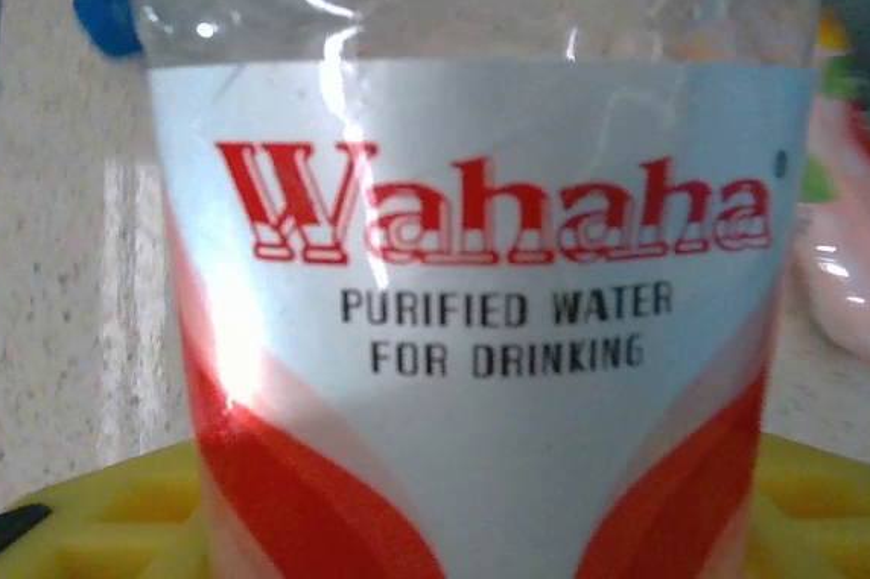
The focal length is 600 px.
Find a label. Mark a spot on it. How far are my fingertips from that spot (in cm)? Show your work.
Where the fingertips would meet: at (479, 441), depth ≈ 9.3 cm
Label: at (476, 286), depth ≈ 4.9 cm
Forward = object depth - fingertip depth = 4.9 - 9.3 = -4.4 cm
Right of the fingertips ≈ -0.1 cm
Down from the fingertips ≈ -2.9 cm
Distance = sqrt(forward^2 + right^2 + down^2) = sqrt((-4.4)^2 + (-0.1)^2 + (-2.9)^2) = 5.3 cm
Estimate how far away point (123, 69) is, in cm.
27.9
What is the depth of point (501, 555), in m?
0.050
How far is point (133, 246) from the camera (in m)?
0.261
